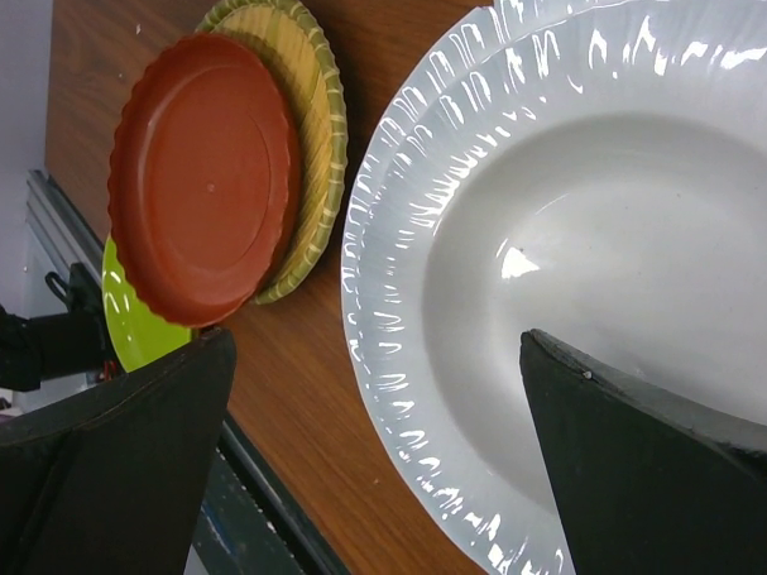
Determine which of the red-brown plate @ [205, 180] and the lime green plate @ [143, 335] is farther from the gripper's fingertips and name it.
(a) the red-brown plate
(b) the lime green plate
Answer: (b) the lime green plate
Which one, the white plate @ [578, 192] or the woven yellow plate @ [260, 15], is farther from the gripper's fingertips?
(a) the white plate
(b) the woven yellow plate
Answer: (b) the woven yellow plate
